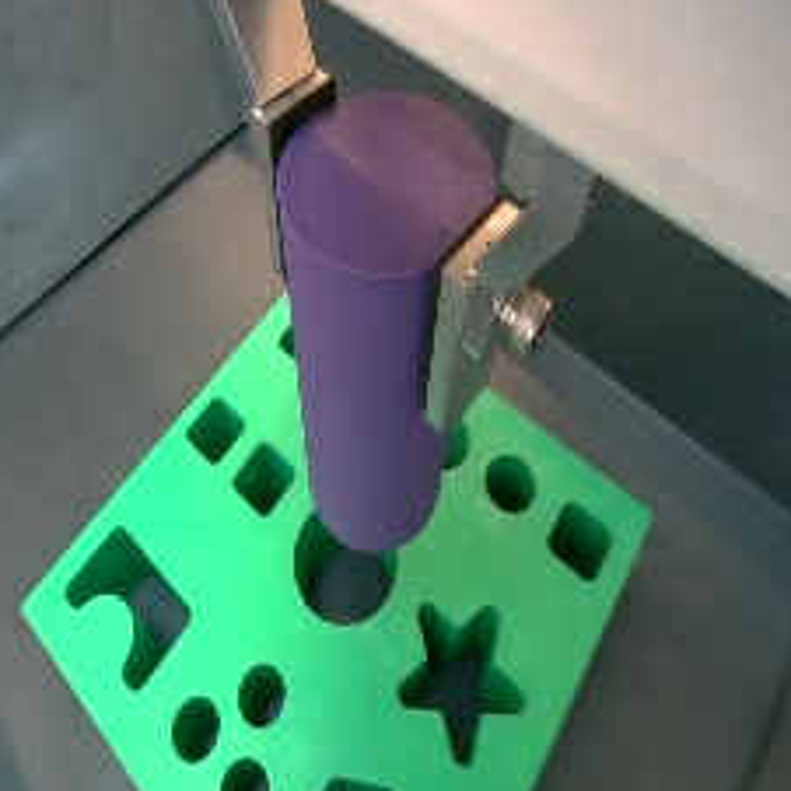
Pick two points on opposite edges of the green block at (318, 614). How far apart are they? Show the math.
Physical size: about 23.0 cm
Opposite edges: (134, 476), (537, 778)
Size in the image = sqrt((537 - 134)^2 + (778 - 476)^2) = 504 px
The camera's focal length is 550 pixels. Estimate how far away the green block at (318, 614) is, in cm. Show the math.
Distance = focal length * physical size / size in the image = 550 * 23.0 / 504 = 25.1 cm
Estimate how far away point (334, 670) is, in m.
0.254
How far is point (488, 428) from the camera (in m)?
0.302
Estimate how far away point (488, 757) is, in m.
0.234
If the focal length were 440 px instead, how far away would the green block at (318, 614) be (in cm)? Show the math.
Distance = focal length * physical size / size in the image = 440 * 23.0 / 504 = 20.1 cm
